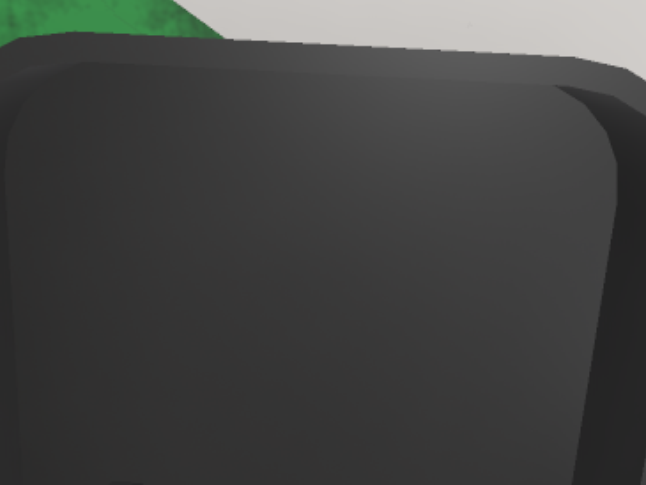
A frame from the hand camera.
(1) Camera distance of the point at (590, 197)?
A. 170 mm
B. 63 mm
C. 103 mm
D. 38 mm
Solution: A
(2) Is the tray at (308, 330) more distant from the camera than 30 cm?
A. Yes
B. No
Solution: B
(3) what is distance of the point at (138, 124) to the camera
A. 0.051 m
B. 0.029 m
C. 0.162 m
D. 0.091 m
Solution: C
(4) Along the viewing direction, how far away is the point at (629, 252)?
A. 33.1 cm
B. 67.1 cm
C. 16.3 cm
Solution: C
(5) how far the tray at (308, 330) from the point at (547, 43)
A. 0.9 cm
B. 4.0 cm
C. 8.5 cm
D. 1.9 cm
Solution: C
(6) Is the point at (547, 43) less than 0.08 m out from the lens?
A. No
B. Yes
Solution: A
